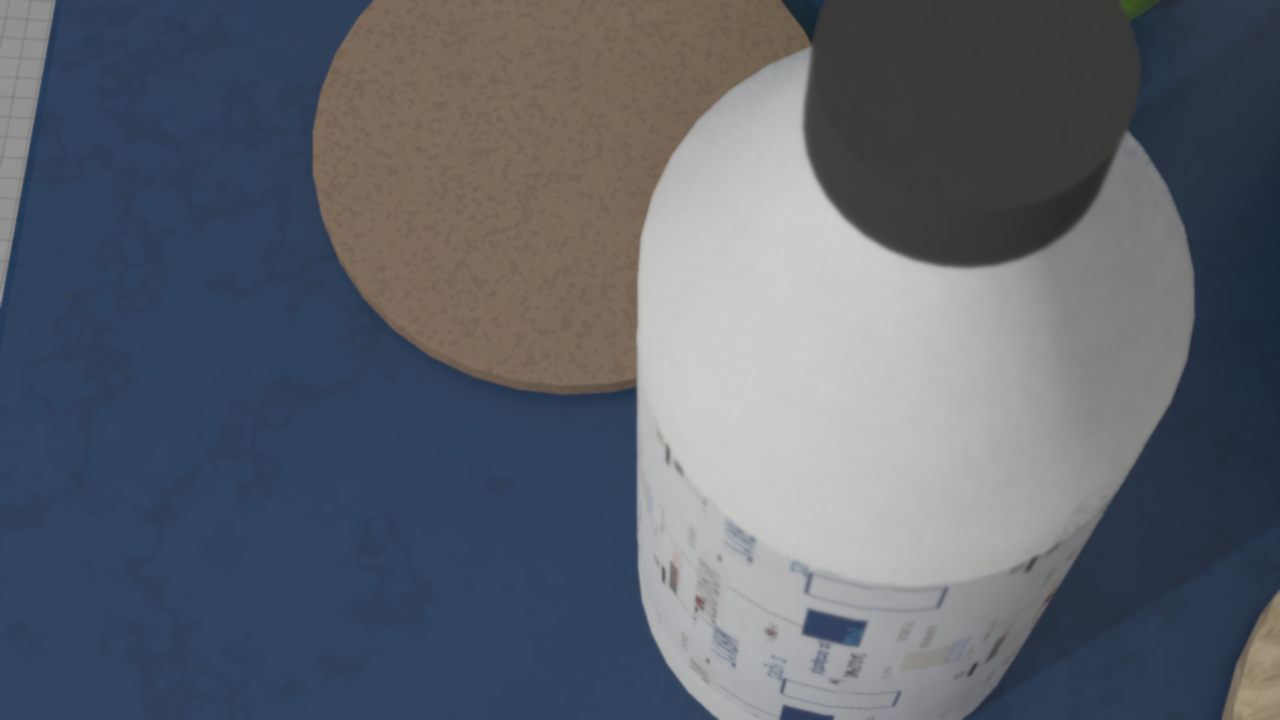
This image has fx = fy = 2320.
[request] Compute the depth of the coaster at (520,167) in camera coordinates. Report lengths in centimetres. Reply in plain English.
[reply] The camera sees the coaster at (520,167) at a depth of 38.4 cm.
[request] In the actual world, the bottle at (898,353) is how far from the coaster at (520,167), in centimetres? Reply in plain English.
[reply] The coaster at (520,167) lies at a distance from the bottle at (898,353) of about 16.2 cm.
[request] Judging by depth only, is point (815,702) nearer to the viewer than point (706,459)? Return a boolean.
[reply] false
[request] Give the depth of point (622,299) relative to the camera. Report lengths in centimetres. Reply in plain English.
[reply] The distance from the camera to point (622,299) is 37.5 cm.
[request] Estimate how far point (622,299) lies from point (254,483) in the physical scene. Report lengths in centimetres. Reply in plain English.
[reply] The vector from point (254,483) to point (622,299) has a length of 6.6 cm.
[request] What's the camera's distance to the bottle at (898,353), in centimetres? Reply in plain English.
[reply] The bottle at (898,353) lies at roughly 23.1 cm from the camera.
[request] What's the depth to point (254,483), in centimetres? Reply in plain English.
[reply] Point (254,483) lies at roughly 36.8 cm from the camera.
